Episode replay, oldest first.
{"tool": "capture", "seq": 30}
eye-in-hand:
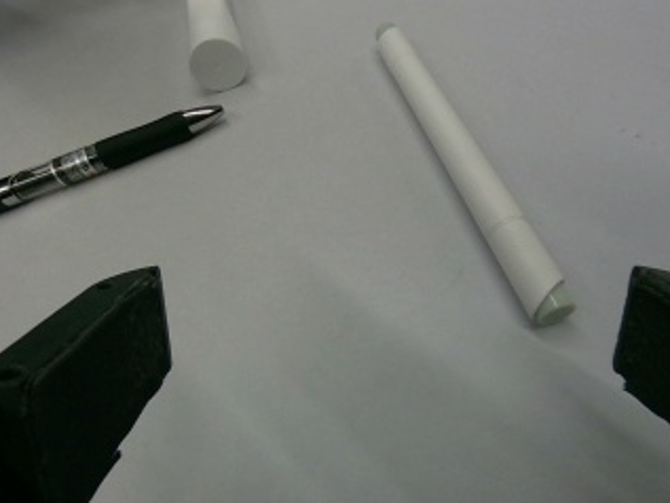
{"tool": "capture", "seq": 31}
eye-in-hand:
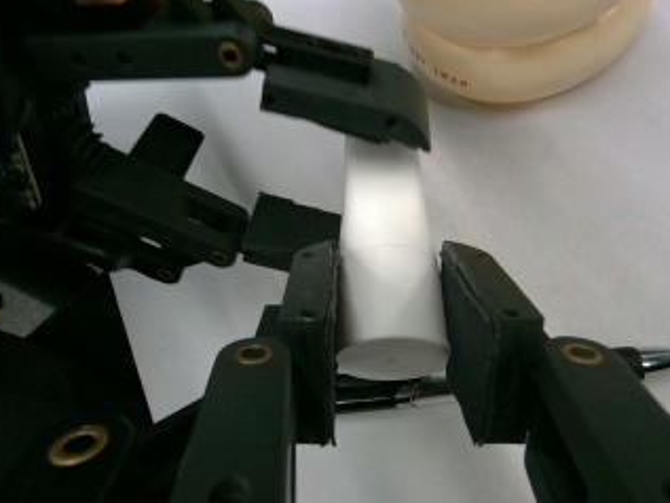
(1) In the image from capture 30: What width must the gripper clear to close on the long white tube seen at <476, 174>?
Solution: 12 mm.
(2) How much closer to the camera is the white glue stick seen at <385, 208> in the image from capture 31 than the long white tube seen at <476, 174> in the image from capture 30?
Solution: 54 mm.
